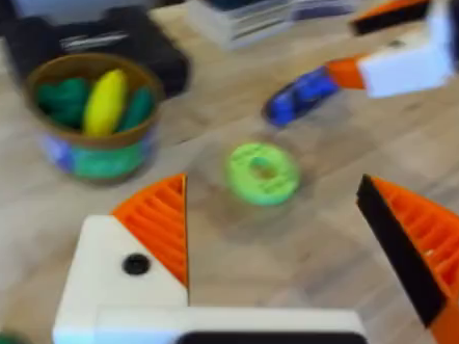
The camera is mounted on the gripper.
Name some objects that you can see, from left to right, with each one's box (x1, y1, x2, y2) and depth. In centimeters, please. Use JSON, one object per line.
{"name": "black plastic case", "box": [1, 6, 190, 97], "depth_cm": 49.4}
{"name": "round container", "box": [27, 53, 164, 183], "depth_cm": 39.6}
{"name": "dark green object", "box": [36, 78, 89, 129], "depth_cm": 40.6}
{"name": "yellow toy banana", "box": [84, 70, 127, 136], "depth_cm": 39.9}
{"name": "dark green object", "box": [117, 86, 154, 132], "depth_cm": 41.1}
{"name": "green ring", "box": [226, 142, 300, 206], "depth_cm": 48.8}

